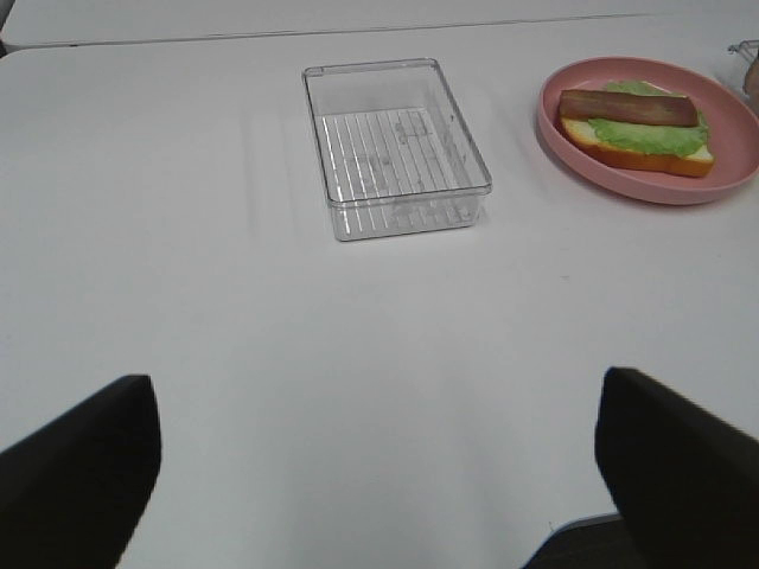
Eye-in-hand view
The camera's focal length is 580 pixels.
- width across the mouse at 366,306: not in view
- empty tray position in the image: 396,149
